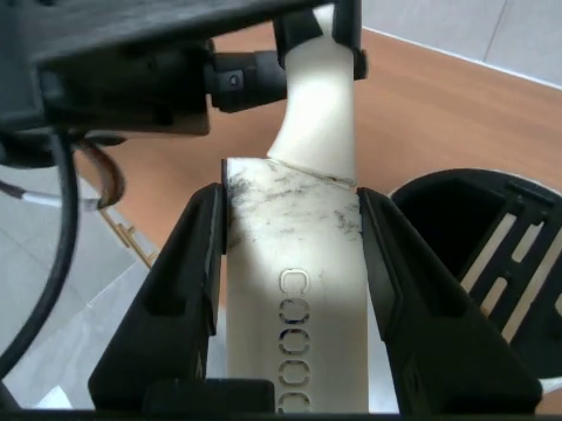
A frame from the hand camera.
The point at [296, 84] appears at a camera distance of 12.6 cm.
The camera sees the point at [87, 270] at a depth of 120.6 cm.
The distance from the point at [87, 270] to the point at [296, 84] is 127.2 cm.
